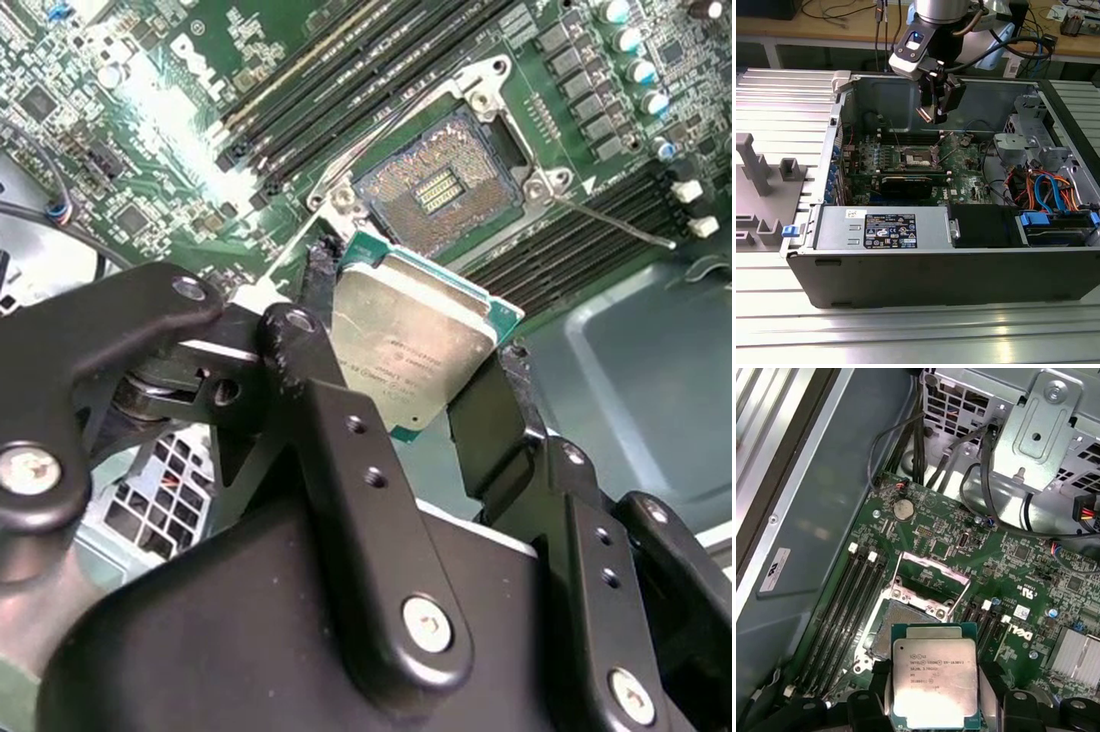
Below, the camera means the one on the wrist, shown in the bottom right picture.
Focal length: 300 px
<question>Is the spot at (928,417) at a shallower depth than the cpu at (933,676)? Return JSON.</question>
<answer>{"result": false}</answer>
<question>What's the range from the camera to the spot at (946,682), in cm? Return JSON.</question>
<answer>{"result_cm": 14.5}</answer>
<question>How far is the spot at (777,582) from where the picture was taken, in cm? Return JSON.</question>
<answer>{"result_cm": 19.7}</answer>
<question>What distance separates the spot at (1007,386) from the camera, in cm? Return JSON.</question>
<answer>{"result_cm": 22.3}</answer>
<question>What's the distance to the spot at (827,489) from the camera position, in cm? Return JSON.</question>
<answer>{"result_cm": 20.5}</answer>
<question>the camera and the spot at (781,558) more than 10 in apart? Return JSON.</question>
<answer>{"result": false}</answer>
